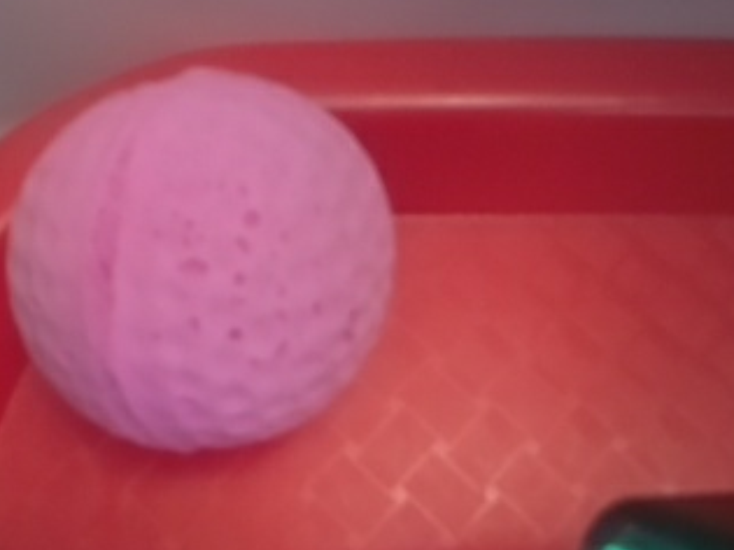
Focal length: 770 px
- Of the pink ball and the tray, which lies nearer to the camera?
= pink ball
- How far off is the tray at x=700, y=264 from the pink ball at x=203, y=224? In centimeters, please. Digits only.
= 7.4
- Ignore everything else; how wide is the pink ball? In centimeters, please. Digits only.
= 3.8
